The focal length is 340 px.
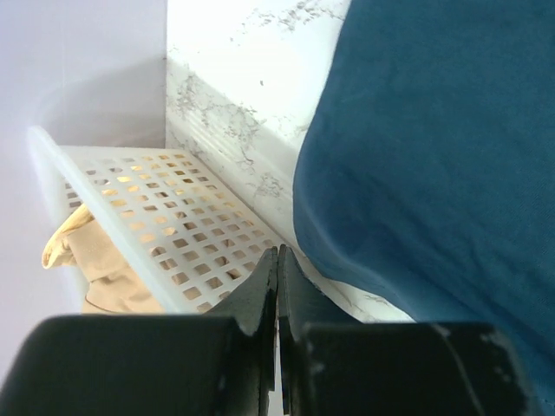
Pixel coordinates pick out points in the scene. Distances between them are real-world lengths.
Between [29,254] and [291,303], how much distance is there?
0.297 meters

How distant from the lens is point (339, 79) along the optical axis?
16.4cm

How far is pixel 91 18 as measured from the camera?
21.2 centimetres

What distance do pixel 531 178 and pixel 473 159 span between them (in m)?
0.021

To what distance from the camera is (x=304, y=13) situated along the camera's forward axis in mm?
167

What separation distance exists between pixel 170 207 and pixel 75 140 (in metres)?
0.111

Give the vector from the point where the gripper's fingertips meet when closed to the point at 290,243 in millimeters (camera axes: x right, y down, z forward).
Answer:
(8, 5, 91)

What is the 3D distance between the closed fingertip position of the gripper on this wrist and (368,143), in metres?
0.070

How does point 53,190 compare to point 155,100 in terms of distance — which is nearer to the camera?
point 53,190

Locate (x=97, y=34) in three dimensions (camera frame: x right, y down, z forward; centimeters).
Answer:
(-12.1, -11.4, 22.0)

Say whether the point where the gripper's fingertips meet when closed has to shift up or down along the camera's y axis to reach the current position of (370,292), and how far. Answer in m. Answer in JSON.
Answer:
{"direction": "down", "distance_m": 0.029}

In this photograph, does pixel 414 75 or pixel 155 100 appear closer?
pixel 414 75

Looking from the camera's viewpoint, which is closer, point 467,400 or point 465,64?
point 467,400

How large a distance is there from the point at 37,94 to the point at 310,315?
0.776 feet

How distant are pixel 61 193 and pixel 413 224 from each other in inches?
10.07

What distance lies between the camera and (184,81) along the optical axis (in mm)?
258

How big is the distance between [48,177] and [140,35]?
12.4 centimetres

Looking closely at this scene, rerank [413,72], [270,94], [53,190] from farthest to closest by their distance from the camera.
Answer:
1. [53,190]
2. [270,94]
3. [413,72]

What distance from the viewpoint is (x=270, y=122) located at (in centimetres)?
21.2

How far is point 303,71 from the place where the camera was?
18.0cm

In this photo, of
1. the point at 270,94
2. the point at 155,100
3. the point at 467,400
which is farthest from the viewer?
the point at 155,100

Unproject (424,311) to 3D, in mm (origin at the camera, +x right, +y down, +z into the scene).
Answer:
(60, 43, 143)

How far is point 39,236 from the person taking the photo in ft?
0.924

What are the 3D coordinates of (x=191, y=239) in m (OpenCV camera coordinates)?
(-0.052, 0.017, 0.192)

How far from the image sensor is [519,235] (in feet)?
0.447

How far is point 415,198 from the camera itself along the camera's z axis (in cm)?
16.1

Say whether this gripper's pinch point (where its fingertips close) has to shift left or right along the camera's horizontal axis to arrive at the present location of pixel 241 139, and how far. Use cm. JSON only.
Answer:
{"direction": "left", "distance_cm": 2.7}
